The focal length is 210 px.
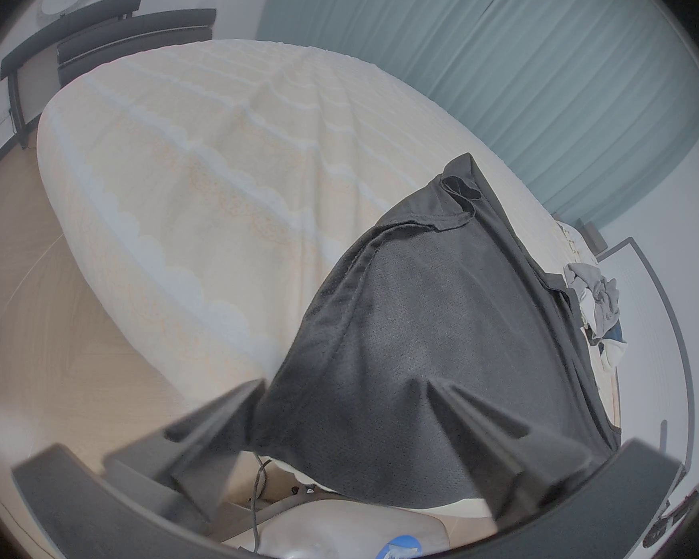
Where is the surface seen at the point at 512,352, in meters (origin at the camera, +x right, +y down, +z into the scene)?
(0.160, 0.071, 0.166)

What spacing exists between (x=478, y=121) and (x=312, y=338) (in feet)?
5.645

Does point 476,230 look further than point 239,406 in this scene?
Yes

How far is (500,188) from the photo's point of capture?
448mm

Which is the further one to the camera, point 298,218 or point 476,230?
point 476,230

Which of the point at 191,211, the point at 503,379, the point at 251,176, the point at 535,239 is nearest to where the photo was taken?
the point at 191,211

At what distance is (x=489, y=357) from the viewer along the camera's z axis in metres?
0.151

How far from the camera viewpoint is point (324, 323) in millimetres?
100

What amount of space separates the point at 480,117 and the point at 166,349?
69.91 inches

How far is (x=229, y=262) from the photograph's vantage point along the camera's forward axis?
0.097 metres

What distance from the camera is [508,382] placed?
14.9 cm

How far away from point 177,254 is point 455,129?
0.890m

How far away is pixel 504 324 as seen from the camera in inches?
7.05

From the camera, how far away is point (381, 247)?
0.141 m

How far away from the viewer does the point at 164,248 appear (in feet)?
0.276

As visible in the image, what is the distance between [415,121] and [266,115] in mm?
362

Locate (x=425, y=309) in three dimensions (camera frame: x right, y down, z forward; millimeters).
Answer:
(50, 20, 133)

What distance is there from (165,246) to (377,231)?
129 millimetres

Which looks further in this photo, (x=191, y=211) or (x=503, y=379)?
(x=503, y=379)

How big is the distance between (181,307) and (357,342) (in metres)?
0.090

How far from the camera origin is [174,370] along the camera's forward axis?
0.075m

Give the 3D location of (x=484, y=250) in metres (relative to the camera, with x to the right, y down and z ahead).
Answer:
(0.155, -0.033, 0.212)

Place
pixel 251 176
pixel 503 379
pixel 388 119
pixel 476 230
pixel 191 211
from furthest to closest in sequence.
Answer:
pixel 388 119 → pixel 476 230 → pixel 503 379 → pixel 251 176 → pixel 191 211
